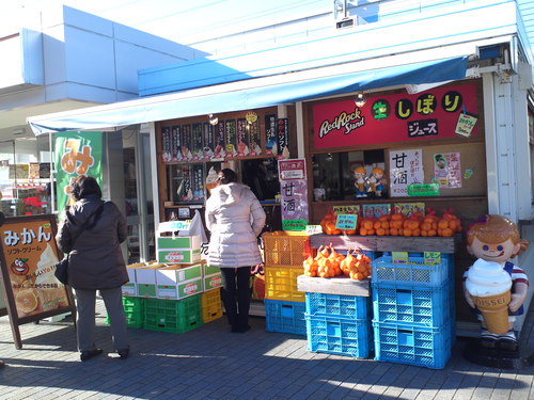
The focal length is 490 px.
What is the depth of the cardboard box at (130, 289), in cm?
612.5
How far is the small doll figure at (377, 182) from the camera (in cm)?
578.9
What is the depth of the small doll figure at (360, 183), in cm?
588.7
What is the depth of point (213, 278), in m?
6.293
